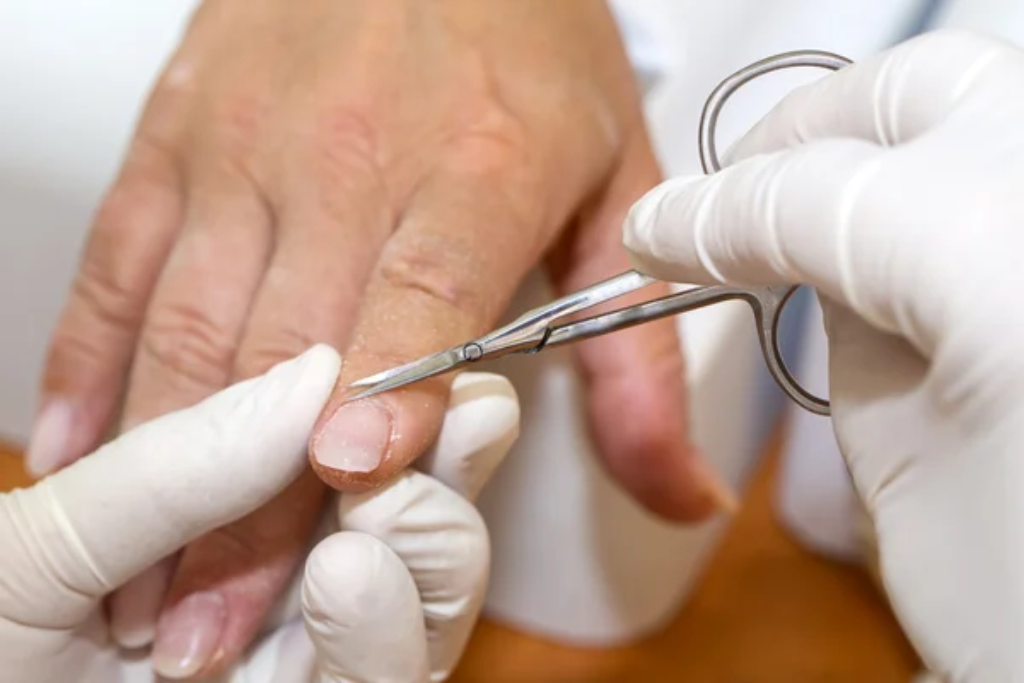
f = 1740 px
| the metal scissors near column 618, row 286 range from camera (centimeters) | 26.5 |
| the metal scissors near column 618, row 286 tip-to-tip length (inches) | 3.7 |
